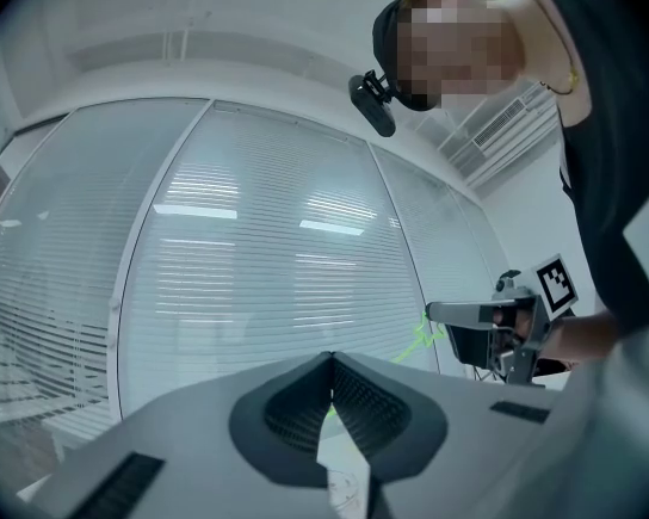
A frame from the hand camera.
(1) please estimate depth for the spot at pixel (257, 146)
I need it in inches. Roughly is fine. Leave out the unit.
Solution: 30
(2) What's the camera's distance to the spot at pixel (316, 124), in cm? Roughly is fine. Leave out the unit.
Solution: 105
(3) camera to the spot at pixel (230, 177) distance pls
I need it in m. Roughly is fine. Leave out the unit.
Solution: 0.63
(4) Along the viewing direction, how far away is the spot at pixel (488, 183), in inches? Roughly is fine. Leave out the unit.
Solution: 87
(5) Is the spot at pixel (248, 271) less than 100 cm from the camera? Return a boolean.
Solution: true
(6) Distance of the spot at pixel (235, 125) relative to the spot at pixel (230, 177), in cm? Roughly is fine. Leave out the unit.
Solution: 42
